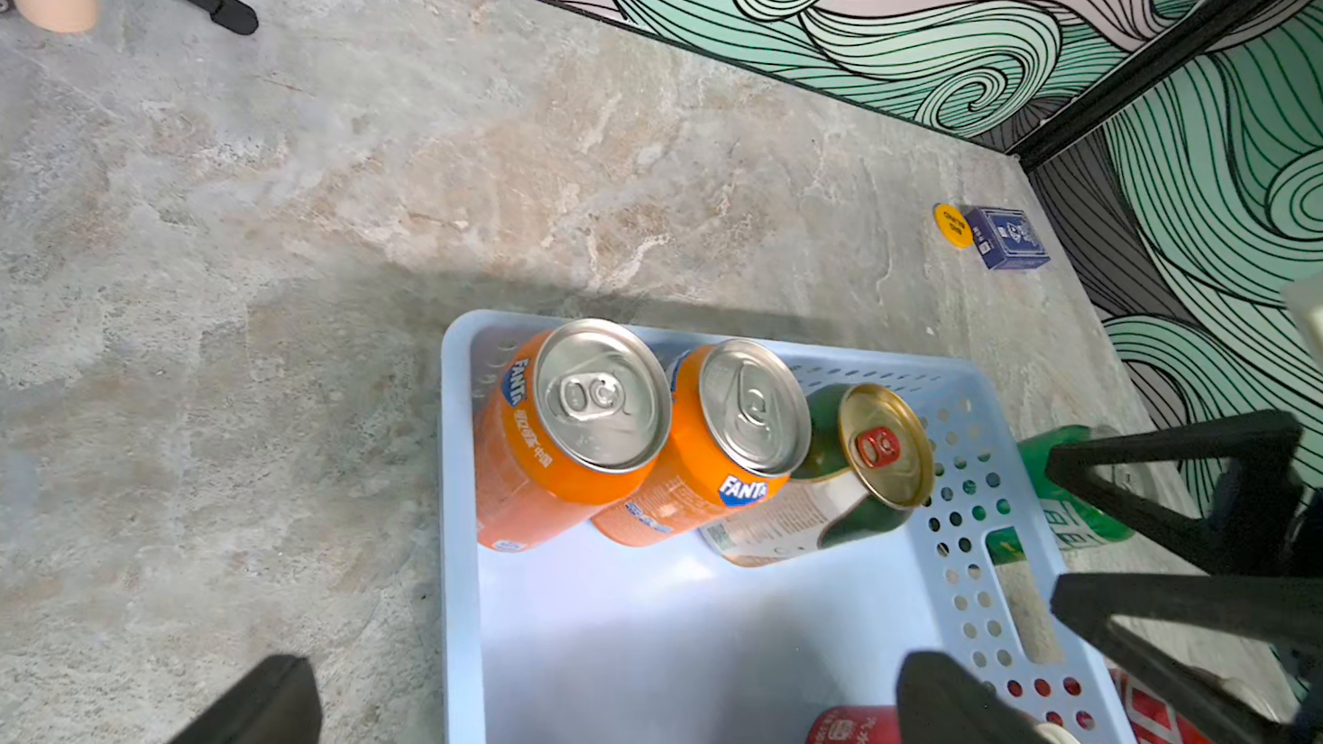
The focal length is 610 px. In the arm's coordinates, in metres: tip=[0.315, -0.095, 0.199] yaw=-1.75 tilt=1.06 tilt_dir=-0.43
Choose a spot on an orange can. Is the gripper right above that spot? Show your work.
Orange can: at (571, 436)
Spot straight below the gripper: (451, 705)
Error right in the picture ≈ 0.023 m
Error up in the picture ≈ 0.072 m
Picture right, in the arm's axes = (cos(yaw), sin(yaw)) = (cos(-1.75), sin(-1.75)) = (-0.178, -0.984)
Picture up, in the arm's axes = (-sin(yaw), cos(yaw)) = (0.984, -0.178)
Move = error right × picture right + error up × picture up = 0.023 × (-0.178, -0.984) + 0.072 × (0.984, -0.178) = (0.067, -0.035) m
Target = tip + move = (0.315, -0.095) + (0.067, -0.035) = (0.382, -0.130) m
Distance to move = √(0.067² + (-0.035)²) = 0.076 m
Lined up (within 0.02 m)? 0.076 ≥ 0.02, so no
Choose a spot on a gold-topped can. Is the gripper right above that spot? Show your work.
Gold-topped can: at (859, 484)
Spot straight below the gripper: (451, 705)
Error right in the picture ≈ 0.154 m
Error up in the picture ≈ 0.076 m
Picture right, in the arm's axes = (cos(yaw), sin(yaw)) = (cos(-1.75), sin(-1.75)) = (-0.178, -0.984)
Picture up, in the arm's axes = (-sin(yaw), cos(yaw)) = (0.984, -0.178)
Move = error right × picture right + error up × picture up = 0.154 × (-0.178, -0.984) + 0.076 × (0.984, -0.178) = (0.047, -0.165) m
Target = tip + move = (0.315, -0.095) + (0.047, -0.165) = (0.362, -0.260) m
Distance to move = √(0.047² + (-0.165)²) = 0.172 m
Lined up (within 0.02 m)? 0.172 ≥ 0.02, so no
